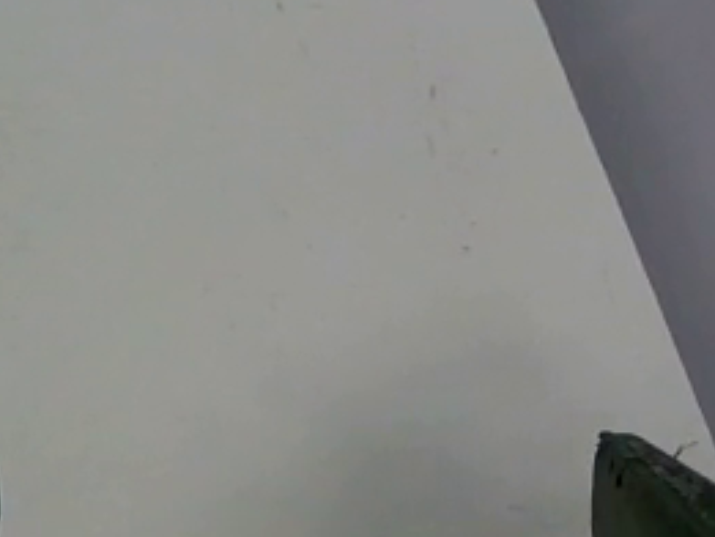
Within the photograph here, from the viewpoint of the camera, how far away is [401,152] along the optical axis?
26.00 inches

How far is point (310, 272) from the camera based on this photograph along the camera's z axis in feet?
1.875

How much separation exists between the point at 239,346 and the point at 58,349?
9.7 centimetres

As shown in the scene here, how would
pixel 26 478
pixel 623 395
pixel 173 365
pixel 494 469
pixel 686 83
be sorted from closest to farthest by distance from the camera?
pixel 26 478 < pixel 173 365 < pixel 494 469 < pixel 623 395 < pixel 686 83

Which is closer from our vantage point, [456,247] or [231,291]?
[231,291]

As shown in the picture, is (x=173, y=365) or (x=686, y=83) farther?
(x=686, y=83)

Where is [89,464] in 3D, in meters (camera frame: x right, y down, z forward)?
(-0.113, 0.082, 0.445)

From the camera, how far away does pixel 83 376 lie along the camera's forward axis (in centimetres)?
45.9

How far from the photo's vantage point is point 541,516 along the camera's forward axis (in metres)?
0.623

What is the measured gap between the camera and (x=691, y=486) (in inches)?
4.56

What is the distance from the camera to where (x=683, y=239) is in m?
0.839

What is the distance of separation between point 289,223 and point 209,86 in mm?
84

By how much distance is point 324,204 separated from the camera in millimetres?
600

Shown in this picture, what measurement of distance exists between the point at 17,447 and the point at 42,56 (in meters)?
0.191

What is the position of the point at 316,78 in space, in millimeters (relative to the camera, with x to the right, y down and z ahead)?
(-24, -110, 634)

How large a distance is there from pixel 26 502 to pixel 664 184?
1.921ft

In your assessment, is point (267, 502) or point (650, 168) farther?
point (650, 168)

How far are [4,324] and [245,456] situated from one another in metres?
0.127

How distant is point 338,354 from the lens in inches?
22.18

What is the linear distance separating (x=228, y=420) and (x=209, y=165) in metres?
0.135

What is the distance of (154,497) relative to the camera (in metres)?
0.459

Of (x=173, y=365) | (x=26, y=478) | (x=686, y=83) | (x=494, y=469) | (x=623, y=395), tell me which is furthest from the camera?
(x=686, y=83)

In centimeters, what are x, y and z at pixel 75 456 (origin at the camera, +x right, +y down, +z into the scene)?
(-11.8, 7.9, 44.3)
